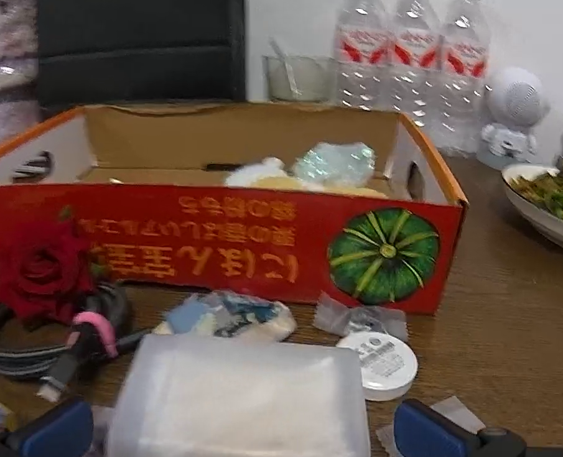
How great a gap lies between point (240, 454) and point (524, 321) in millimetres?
209

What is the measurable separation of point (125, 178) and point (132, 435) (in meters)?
0.36

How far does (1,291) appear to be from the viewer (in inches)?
8.72

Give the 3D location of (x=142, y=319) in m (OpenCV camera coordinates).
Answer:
(-0.077, 0.050, 0.244)

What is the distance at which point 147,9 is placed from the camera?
474 millimetres

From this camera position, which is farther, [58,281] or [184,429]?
[58,281]

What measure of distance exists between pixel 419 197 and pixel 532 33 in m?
0.40

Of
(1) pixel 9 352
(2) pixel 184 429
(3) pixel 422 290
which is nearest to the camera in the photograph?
(2) pixel 184 429

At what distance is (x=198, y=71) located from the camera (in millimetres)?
496

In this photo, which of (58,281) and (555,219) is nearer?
(58,281)

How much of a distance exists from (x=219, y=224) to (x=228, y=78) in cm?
30.4

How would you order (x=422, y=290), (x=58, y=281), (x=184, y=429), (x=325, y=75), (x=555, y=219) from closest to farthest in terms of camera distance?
(x=184, y=429) → (x=58, y=281) → (x=422, y=290) → (x=555, y=219) → (x=325, y=75)

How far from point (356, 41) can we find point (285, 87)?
0.11m

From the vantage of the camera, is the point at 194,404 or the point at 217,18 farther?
the point at 217,18

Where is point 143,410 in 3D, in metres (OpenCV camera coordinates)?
(-0.045, 0.059, 0.139)

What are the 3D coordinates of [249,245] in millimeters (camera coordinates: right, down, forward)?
(-17, 9, 246)

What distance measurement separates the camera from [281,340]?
234 mm

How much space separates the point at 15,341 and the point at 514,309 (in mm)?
302

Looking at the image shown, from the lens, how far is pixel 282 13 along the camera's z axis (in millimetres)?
567

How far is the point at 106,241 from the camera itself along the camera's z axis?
0.25m

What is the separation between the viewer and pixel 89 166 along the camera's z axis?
467 millimetres

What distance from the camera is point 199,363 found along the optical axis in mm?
160

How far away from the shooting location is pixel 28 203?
24.4 centimetres
